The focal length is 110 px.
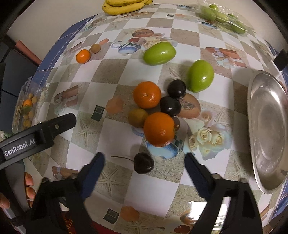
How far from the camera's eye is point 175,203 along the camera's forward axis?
0.124 m

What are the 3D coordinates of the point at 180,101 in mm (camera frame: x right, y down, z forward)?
(55, -33, 153)

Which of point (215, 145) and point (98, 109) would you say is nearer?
point (215, 145)

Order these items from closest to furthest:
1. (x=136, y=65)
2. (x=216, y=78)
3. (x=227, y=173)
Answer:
(x=227, y=173)
(x=216, y=78)
(x=136, y=65)

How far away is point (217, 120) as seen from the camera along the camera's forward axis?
137 millimetres

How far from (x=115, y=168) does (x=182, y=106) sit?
135 mm

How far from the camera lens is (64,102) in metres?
0.202

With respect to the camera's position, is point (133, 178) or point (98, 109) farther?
point (98, 109)

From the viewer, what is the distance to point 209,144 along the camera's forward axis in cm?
13.3

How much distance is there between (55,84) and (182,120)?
1.112 ft

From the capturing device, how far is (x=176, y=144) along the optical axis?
142 millimetres

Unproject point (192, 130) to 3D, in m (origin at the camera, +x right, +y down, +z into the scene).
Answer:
(0.067, 0.009, 0.142)

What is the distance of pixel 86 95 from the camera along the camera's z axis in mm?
189

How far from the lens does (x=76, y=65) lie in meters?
0.221

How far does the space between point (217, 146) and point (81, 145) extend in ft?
0.717

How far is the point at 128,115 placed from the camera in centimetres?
14.7

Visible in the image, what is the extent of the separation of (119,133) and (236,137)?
7.11 inches
